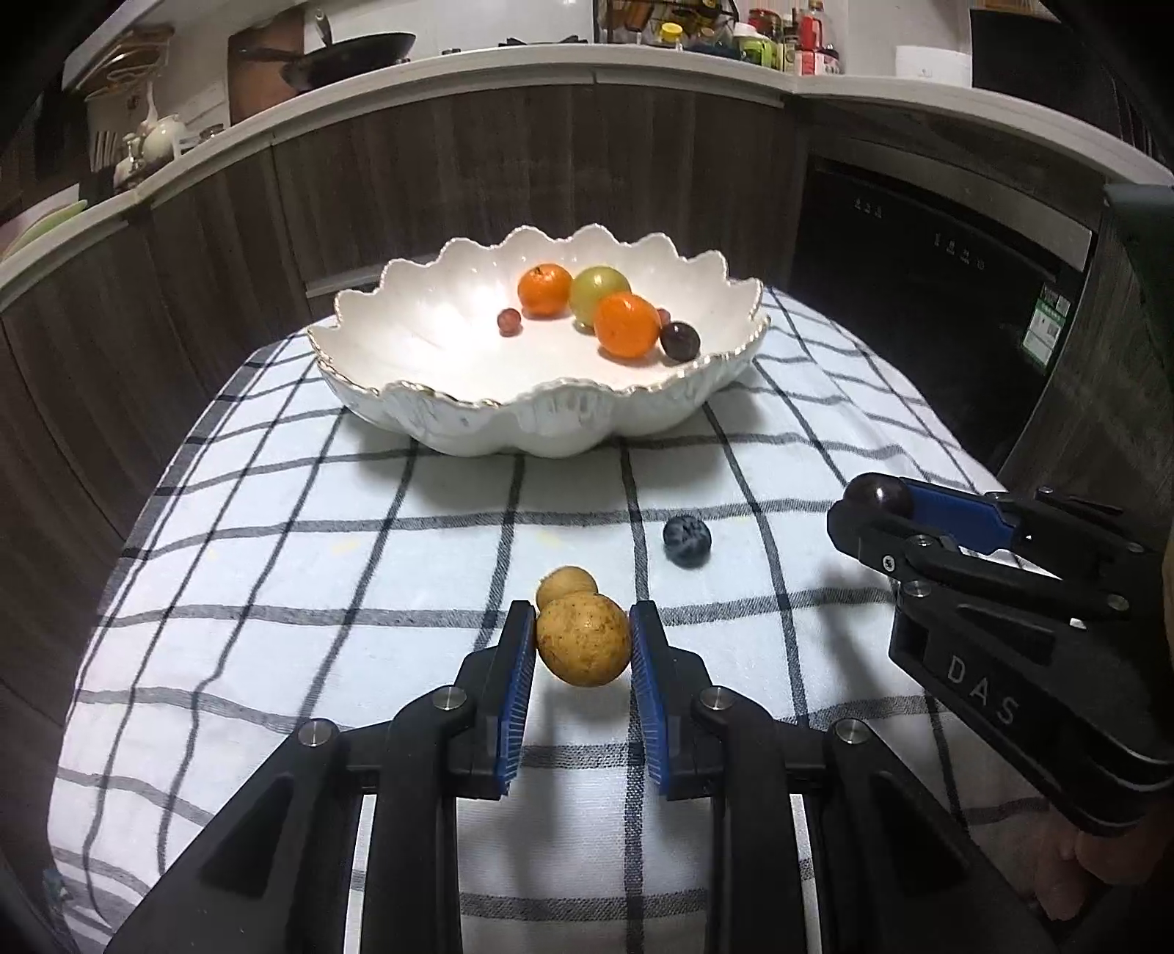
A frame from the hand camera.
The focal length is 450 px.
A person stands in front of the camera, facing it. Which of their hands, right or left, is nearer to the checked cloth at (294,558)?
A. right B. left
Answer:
A.
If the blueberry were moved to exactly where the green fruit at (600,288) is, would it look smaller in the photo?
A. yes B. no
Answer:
A.
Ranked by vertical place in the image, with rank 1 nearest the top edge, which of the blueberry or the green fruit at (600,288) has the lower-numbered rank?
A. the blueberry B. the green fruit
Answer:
B.
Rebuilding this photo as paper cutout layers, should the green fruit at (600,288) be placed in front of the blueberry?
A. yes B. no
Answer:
B.
